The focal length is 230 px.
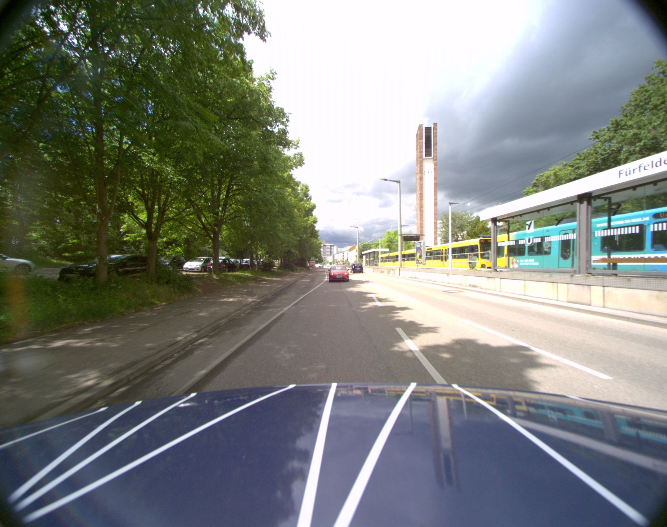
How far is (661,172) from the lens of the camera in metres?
4.99

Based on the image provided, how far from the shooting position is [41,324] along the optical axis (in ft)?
17.1

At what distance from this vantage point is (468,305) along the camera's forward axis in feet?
27.5

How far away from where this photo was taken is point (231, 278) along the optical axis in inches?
626

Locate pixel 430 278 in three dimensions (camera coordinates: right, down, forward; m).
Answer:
(6.66, 0.84, 16.23)

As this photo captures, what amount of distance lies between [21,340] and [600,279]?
1439 cm

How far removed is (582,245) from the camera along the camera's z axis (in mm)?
6719

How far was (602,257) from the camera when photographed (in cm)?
1084

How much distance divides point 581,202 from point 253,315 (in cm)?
1050

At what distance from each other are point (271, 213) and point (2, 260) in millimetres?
8617

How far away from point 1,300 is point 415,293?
1358 cm

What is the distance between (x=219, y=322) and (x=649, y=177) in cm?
1098

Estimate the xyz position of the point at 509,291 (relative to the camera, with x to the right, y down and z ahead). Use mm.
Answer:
(6936, 1017, 9320)

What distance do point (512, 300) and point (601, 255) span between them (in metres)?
6.75

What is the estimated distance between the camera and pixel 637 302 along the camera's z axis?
217 inches

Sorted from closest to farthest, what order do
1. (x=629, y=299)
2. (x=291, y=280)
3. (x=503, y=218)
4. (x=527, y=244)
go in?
(x=629, y=299)
(x=527, y=244)
(x=503, y=218)
(x=291, y=280)

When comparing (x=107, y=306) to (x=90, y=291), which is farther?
(x=90, y=291)

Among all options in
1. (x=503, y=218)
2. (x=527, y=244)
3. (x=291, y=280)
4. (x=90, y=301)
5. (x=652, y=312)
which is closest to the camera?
(x=652, y=312)

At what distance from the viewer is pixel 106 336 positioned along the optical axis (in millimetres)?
5123

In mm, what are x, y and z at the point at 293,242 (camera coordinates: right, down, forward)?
(-4167, -2400, 23654)

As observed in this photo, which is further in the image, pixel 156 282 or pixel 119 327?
pixel 156 282

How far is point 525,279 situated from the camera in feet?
28.1
